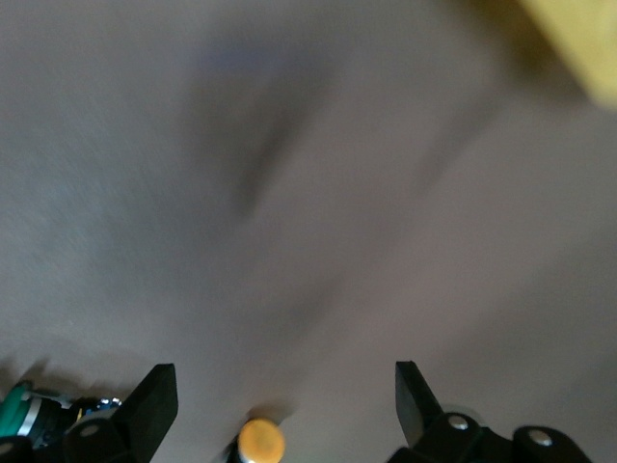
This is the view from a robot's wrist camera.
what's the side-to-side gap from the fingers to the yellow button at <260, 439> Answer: left by 2.8 centimeters
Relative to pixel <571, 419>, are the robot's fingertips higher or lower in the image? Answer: higher
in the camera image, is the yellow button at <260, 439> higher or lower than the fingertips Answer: lower
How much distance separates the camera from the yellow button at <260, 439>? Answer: 29.9 centimeters
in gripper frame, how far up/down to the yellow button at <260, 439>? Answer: down by 12.1 centimeters
